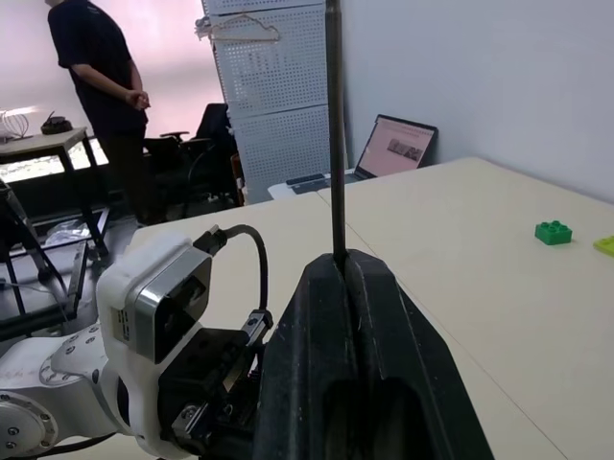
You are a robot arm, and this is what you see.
[INFO] z offset point x=591, y=250 from point x=186, y=303 (inches): 11.7
[INFO] depth reading for point x=181, y=315 (inches): 6.8
[INFO] point x=299, y=309 camera depth (inches): 2.9
